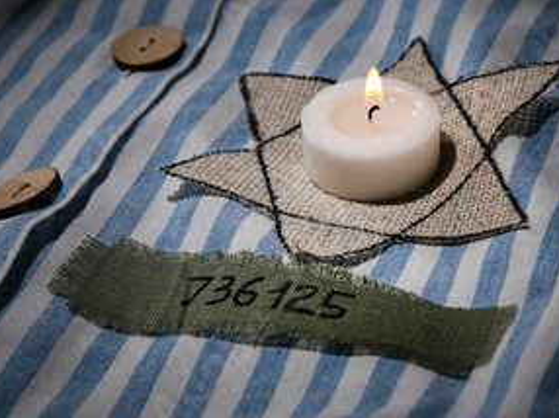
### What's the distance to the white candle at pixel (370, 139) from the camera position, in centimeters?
38.9 centimeters

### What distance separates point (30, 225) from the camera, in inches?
15.4 inches

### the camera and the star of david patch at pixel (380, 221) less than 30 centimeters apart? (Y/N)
N

